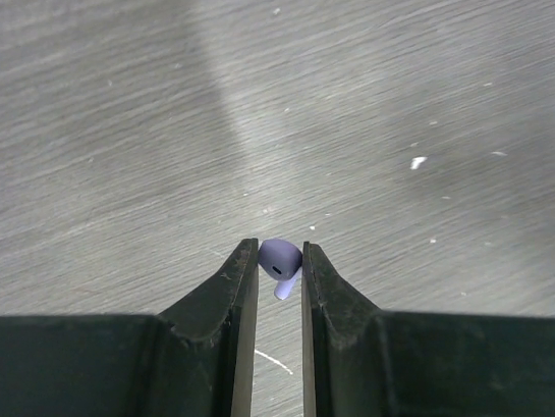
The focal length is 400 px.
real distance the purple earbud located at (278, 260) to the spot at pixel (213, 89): 12 cm.
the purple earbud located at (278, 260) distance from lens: 14 cm.
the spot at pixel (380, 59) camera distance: 23 cm.
